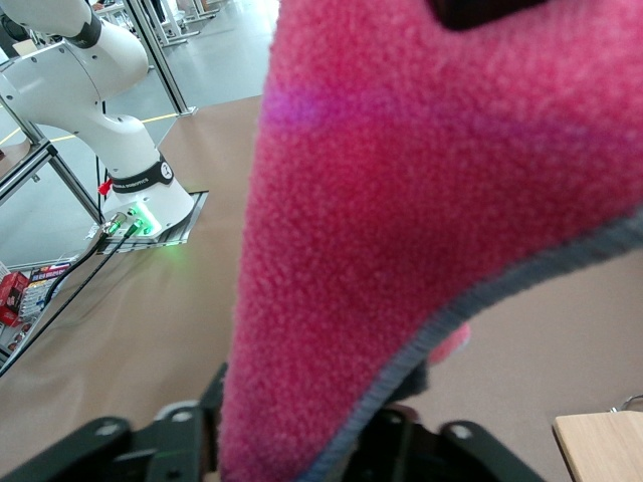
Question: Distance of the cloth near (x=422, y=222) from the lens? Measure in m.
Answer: ~0.069 m

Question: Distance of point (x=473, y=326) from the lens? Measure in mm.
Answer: ~551 mm

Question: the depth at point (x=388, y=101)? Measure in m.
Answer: ~0.067 m

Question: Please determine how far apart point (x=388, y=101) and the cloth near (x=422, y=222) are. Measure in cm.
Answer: ~2.2 cm

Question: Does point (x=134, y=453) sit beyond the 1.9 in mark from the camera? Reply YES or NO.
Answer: YES

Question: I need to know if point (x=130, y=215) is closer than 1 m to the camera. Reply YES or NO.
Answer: YES

